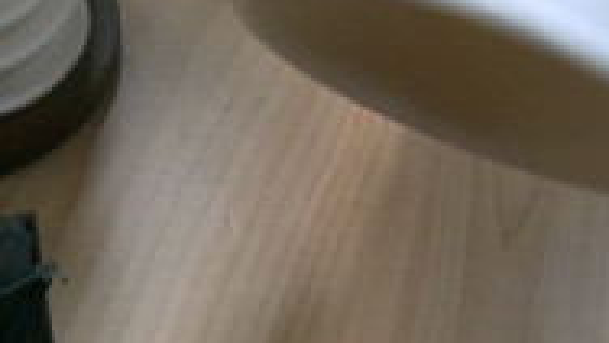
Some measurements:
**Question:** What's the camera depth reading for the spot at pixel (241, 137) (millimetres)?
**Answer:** Approximately 218 millimetres.

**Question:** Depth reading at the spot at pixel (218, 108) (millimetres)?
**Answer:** Approximately 223 millimetres.

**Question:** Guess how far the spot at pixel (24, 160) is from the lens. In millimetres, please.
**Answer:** Approximately 196 millimetres.

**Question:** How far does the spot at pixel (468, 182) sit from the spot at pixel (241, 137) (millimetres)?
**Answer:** Approximately 72 millimetres.

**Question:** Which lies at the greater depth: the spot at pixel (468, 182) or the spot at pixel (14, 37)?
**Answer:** The spot at pixel (468, 182).

